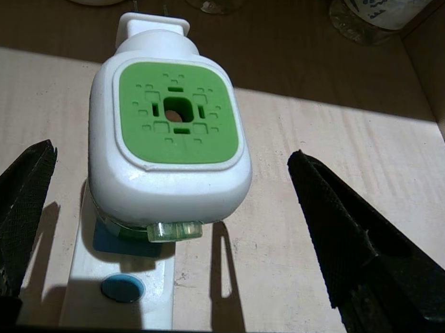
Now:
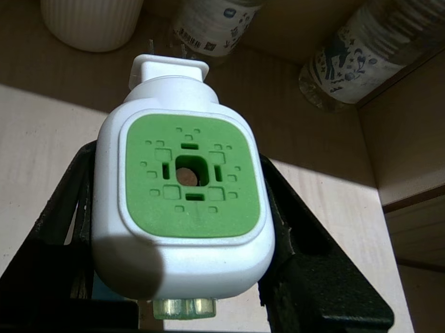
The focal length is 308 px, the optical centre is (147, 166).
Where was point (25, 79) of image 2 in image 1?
[29, 40]
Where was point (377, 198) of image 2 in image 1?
[437, 133]
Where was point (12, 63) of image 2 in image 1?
[14, 25]
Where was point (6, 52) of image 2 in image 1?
[7, 15]
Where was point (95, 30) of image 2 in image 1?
out of view
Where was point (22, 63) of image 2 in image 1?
[25, 24]
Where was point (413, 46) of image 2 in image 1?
out of view
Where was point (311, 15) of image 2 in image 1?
out of view
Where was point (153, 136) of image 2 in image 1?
moved
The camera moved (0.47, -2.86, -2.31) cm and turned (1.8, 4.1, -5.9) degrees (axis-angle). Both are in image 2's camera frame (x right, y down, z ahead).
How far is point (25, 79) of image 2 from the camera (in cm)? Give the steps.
Same point in image 1: (29, 40)
Lens distortion: small
Corrected for the turn = (29, 40) rotated by (-1.8, -4.1, 5.9) degrees = (18, 35)
Shift in y = 35 - 79 = -44 px
Pixels from centre = 35 - 166 = -131 px
Depth = (focal length * move down - pixels from centre * move ahead) / shift = (308 * (-2.86) - (-131) * (-2.31)) / (-44) = (-880.88 - 302.61) / (-44) = -1183.49 / (-44) = 26.9 cm
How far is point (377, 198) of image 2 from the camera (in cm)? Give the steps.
Same point in image 1: (437, 133)
Lens distortion: too large to triangulate
Depth by eye: about 31.4 cm
